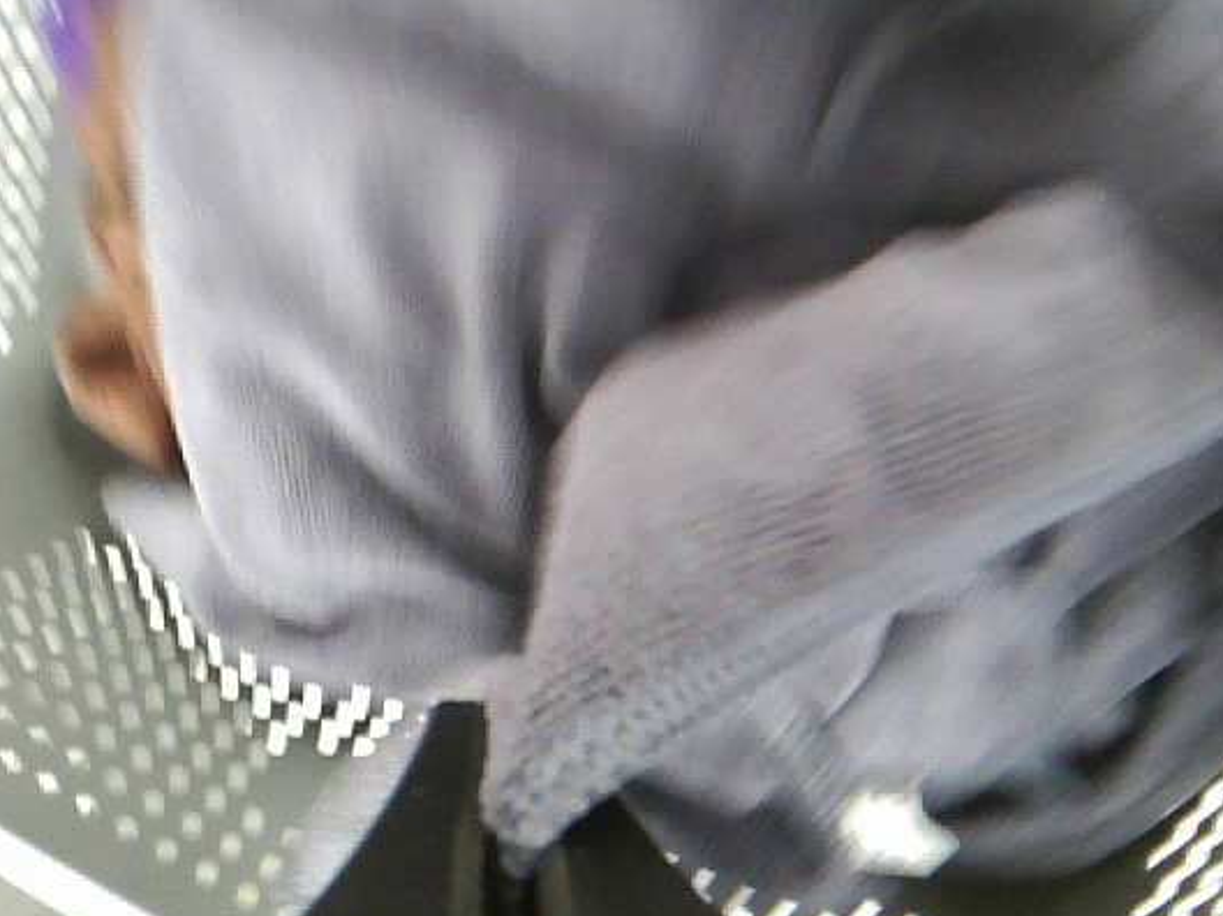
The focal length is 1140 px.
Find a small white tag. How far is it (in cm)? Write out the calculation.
Location: (891, 831)
Opposite edges: (838, 835), (953, 835)
Apparent size = 953 - 838 = 115 px
Actual size ≈ 3.0 cm
Distance = focal length × actual size / apparent size = 1140 × 3.0 / 115 = 29.7 cm
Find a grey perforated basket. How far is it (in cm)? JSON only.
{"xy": [33, 671], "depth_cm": 29.0}
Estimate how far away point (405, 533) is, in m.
0.26
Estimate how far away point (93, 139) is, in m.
0.32
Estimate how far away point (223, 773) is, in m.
0.28
